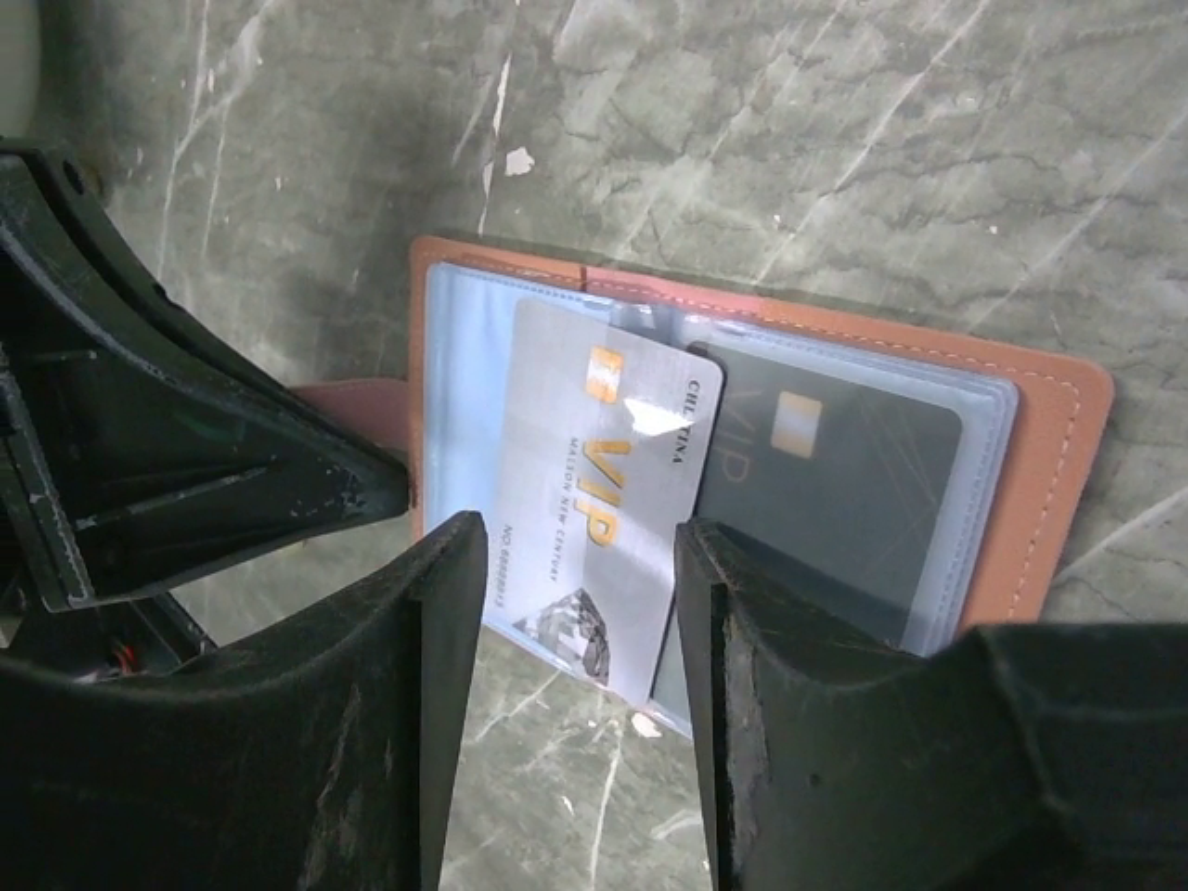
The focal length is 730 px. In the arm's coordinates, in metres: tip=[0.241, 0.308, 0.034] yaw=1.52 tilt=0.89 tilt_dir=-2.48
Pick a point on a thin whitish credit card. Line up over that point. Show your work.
Thin whitish credit card: at (607, 422)
Spot straight below the gripper: (638, 502)
Gap right in the image ≈ -0.009 m
Gap up in the image ≈ 0.018 m
Image right, in the arm's axes = (cos(yaw), sin(yaw)) = (cos(1.52), sin(1.52)) = (0.051, 0.999)
Image up, in the arm's axes = (-sin(yaw), cos(yaw)) = (-0.999, 0.051)
Move = gap right × image right + gap up × image up = -0.009 × (0.051, 0.999) + 0.018 × (-0.999, 0.051) = (-0.018, -0.008) m
Target = tip + move = (0.241, 0.308) + (-0.018, -0.008) = (0.223, 0.300) m
Length of the move = √((-0.018)² + (-0.008)²) = 0.01970 m
Lined up before moving (within 0.02 m)? 0.01970 < 0.02, so yes
